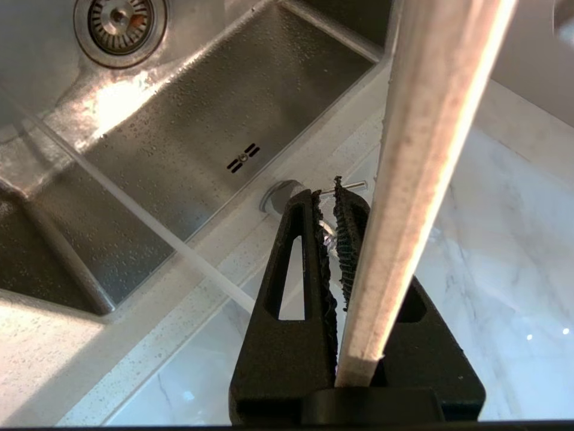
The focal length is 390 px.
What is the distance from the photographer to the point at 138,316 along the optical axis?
18.49 inches

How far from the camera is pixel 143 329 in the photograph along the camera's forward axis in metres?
0.497

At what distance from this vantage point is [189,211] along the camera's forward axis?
1.620 ft

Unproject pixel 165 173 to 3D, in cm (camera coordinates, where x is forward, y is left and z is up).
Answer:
(51.1, 16.2, 5.6)

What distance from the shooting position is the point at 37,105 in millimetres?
440

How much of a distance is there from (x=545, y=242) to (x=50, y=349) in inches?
25.07

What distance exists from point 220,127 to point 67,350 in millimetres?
325

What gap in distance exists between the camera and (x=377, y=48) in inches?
21.76

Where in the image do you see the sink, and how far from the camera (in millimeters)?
(159, 114), 537 millimeters

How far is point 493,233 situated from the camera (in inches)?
21.87

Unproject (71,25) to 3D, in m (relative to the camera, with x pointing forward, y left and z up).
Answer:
(0.413, 0.234, 0.206)

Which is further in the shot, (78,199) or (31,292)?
(78,199)

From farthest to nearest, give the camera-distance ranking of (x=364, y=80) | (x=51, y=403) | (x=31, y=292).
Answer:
(x=364, y=80) > (x=51, y=403) > (x=31, y=292)

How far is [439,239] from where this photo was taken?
0.557m

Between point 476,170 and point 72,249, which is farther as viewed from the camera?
point 476,170

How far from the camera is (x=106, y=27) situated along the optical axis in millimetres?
443

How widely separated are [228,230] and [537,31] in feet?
1.756

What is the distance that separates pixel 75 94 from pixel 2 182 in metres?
0.137
